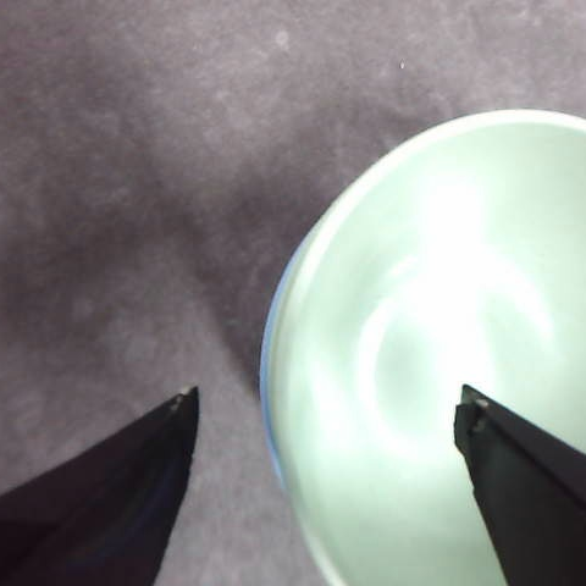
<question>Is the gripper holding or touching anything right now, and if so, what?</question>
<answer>Not clearly holding anything; its jaws are open around a bowl's rim</answer>
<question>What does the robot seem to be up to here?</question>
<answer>It seems to be lining up its open jaws to grasp a bowl by the rim, or having just let go of it.</answer>
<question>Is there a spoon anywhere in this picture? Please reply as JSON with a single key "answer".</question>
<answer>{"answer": "no"}</answer>
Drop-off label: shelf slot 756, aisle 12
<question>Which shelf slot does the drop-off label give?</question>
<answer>Slot 756</answer>
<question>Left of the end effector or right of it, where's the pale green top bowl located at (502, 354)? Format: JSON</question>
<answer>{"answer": "right"}</answer>
